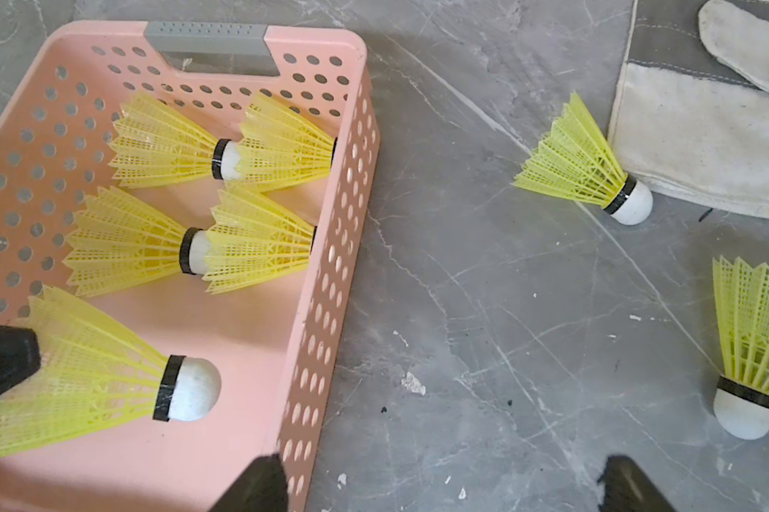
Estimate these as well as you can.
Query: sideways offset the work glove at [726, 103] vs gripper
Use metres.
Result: Approximately 0.197 m to the right.
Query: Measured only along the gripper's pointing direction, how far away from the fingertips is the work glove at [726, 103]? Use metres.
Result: Still 0.268 m.
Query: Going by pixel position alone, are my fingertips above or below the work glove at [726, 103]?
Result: The fingertips appear below the work glove at [726, 103] in the photo.
